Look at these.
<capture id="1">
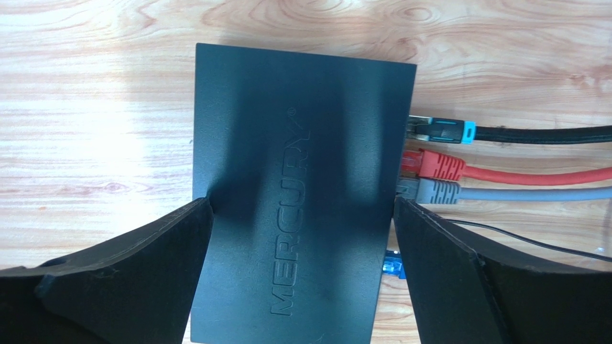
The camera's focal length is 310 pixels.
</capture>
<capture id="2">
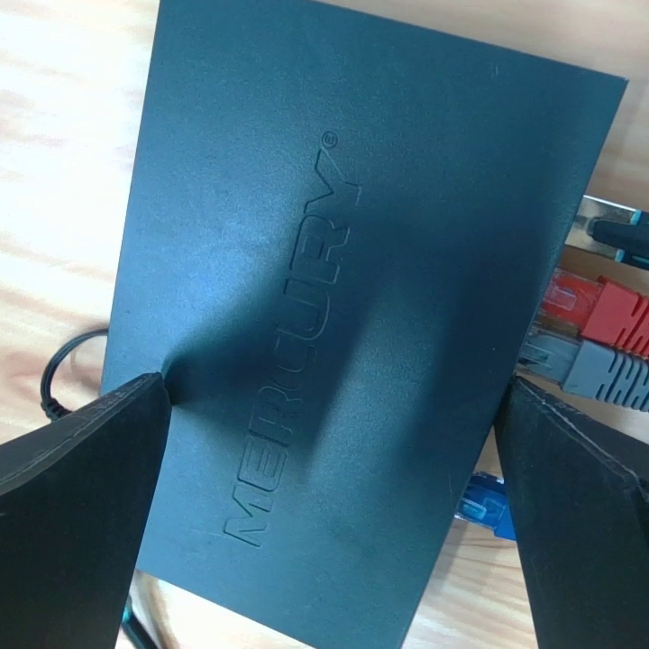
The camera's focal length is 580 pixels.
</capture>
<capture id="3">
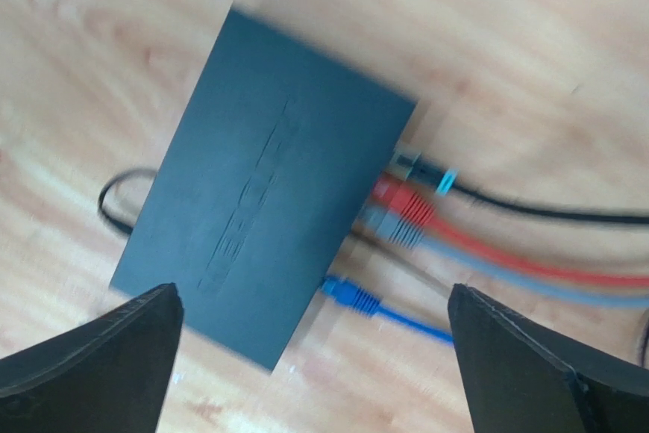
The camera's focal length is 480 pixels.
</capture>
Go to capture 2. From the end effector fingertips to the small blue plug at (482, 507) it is 51 mm.
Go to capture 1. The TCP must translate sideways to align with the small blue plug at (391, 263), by 49 mm right.
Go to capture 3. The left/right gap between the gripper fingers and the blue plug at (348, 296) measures 18 mm right.
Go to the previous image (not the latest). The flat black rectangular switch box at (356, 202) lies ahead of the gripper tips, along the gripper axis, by 21 mm.
